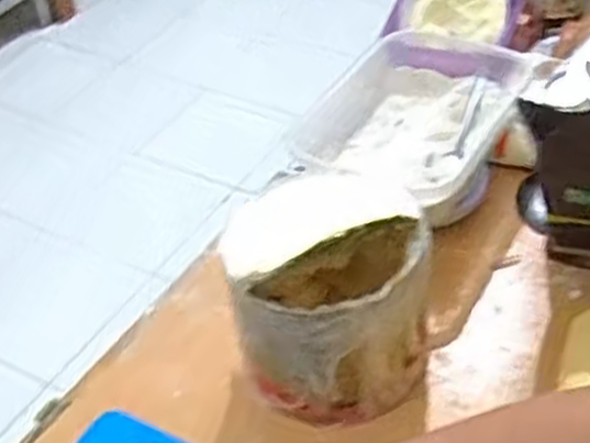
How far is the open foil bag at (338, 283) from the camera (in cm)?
69.3
